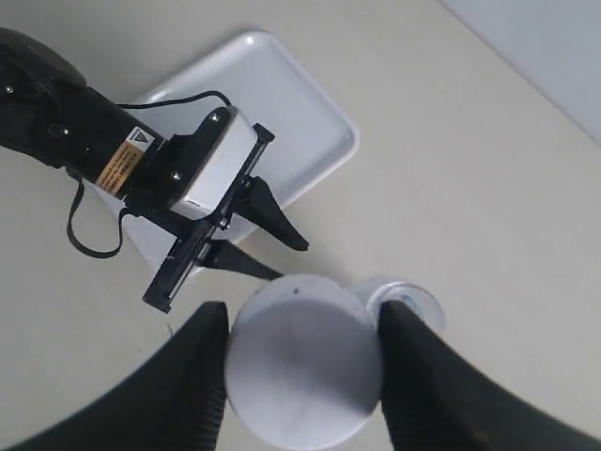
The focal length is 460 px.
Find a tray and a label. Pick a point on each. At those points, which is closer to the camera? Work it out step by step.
Tray: at (254, 69), depth ≈ 52.9 cm
Label: at (128, 155), depth ≈ 30.0 cm
Depths: 30.0 < 52.9
Closer to the camera: label
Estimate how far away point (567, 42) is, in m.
0.47
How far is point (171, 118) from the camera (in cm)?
50.8
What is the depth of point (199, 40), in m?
0.54
